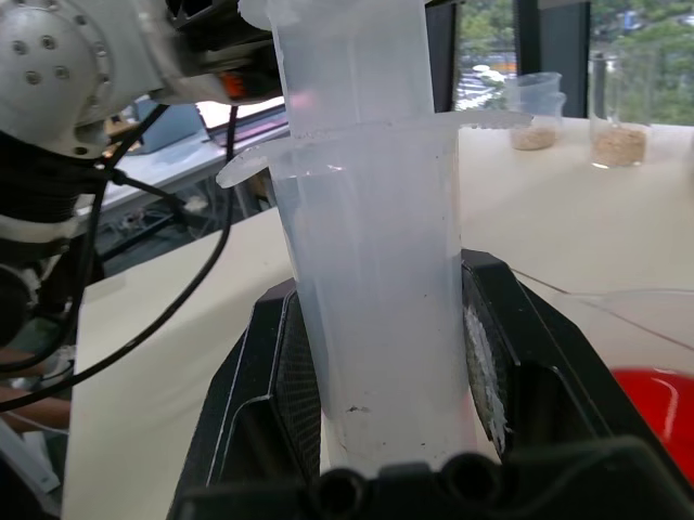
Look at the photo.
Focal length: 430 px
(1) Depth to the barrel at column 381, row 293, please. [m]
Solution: 0.08
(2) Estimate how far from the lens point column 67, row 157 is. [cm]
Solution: 20
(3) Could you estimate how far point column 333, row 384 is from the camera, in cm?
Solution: 8
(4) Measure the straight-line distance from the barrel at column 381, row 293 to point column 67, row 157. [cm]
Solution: 20
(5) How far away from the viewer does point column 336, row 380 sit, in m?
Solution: 0.08
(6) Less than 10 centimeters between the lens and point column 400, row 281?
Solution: yes
